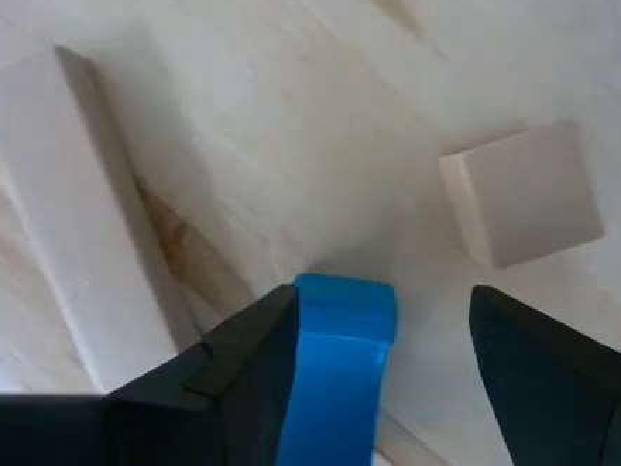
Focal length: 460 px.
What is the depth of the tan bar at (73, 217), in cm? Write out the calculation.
Real span ≈ 3.3 cm
Opposite edges: (30, 240), (136, 186)
Span in the image = √((136 − 30)² + (240 − 186)²) = 119 px
Depth = focal length × real span / span in the image = 460 × 3.3 / 119 = 12.8 cm
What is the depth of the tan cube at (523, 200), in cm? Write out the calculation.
Real span ≈ 3.0 cm
Opposite edges: (505, 139), (540, 257)
Span in the image = √((540 − 505)² + (257 − 139)²) = 123 px
Depth = focal length × real span / span in the image = 460 × 3.0 / 123 = 11.2 cm
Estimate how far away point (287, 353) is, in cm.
8.8
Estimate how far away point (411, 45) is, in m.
0.134
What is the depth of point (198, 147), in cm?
14.0
